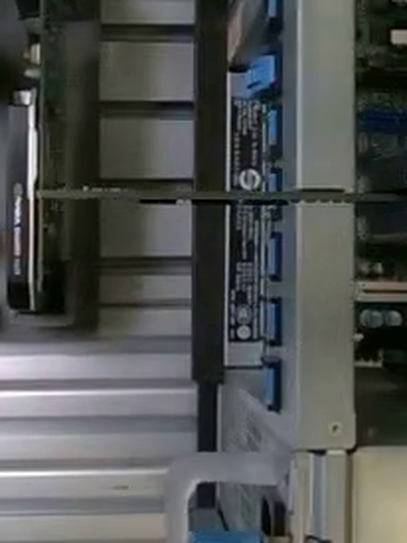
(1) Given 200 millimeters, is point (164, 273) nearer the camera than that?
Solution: no
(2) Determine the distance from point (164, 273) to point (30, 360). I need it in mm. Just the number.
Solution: 80
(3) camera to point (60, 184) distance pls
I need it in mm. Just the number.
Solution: 360
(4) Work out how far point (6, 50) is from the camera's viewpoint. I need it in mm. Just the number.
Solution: 379
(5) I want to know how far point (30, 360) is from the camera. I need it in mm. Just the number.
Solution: 384
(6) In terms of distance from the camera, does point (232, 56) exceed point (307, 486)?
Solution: yes
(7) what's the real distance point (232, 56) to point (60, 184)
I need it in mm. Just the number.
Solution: 101
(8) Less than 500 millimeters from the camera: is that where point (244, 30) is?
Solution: yes
